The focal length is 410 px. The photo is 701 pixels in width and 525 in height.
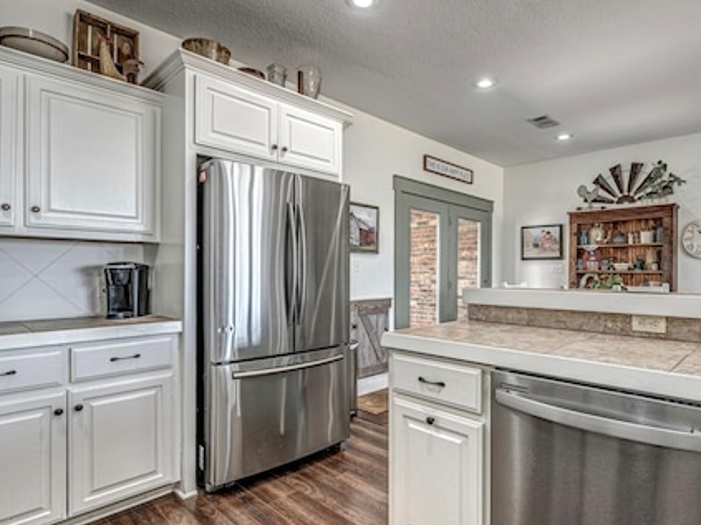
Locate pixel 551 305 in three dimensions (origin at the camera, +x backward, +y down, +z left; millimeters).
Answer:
(-1835, 202, -944)

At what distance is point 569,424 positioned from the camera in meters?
1.14

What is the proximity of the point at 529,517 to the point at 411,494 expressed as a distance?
508mm

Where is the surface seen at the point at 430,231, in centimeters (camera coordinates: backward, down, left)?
(-484, -37, -97)

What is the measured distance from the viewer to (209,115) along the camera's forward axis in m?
2.40

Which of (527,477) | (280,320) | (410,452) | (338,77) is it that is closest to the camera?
(527,477)

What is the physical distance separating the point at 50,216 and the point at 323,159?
1.53 m

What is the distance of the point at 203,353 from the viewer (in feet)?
7.81

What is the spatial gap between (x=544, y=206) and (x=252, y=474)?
16.1ft

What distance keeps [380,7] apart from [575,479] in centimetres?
250

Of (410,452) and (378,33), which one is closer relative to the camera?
(410,452)

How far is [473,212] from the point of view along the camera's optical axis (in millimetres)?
5446

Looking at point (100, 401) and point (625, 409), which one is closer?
point (625, 409)

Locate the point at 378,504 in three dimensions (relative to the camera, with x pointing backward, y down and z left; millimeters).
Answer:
(-2128, 1263, -160)

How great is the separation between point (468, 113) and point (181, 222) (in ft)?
9.46

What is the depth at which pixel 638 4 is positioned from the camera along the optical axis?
2.19 metres

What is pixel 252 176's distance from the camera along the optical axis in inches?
94.1

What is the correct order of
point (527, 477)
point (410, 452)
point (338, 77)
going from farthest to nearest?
point (338, 77), point (410, 452), point (527, 477)

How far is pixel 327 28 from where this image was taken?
2.65 m

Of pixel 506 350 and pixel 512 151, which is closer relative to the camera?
pixel 506 350

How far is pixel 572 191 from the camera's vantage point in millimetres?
5230

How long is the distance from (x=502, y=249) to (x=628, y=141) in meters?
2.07

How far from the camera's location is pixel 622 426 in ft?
3.41
